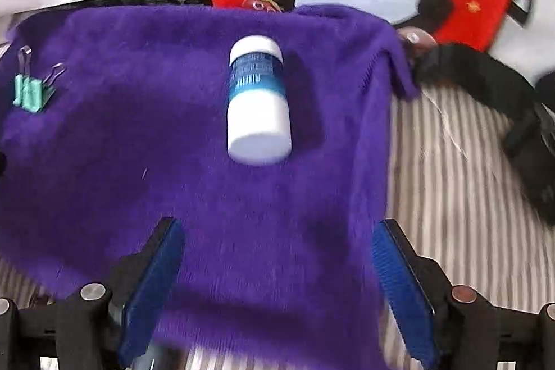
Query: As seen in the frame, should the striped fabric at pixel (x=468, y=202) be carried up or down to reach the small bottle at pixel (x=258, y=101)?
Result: Up.
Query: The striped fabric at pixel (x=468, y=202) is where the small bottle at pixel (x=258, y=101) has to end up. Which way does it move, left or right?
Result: Right.
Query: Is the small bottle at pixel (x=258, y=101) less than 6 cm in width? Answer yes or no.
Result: Yes.
